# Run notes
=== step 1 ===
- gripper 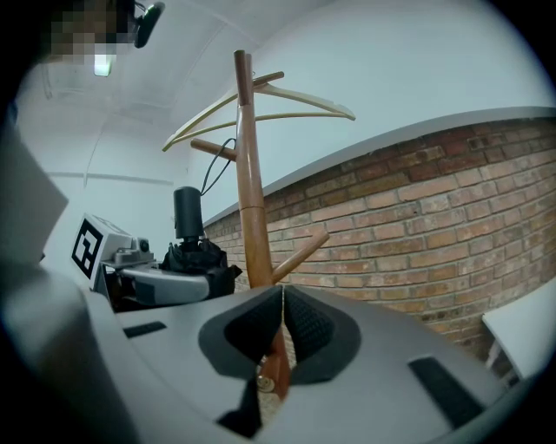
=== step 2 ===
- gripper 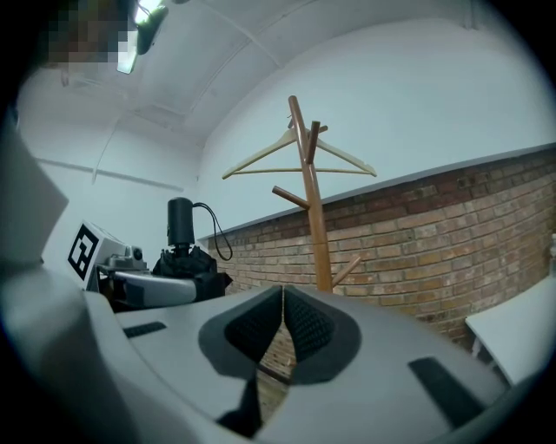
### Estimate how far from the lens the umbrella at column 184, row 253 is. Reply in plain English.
About 131 mm.

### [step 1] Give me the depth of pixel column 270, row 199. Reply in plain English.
757 mm, roughly.

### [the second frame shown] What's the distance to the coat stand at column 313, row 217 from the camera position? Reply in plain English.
269 mm or so.

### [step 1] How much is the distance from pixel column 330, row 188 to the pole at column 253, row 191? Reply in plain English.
About 456 mm, straight-line.

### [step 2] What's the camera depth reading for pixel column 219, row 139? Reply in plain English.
About 1562 mm.

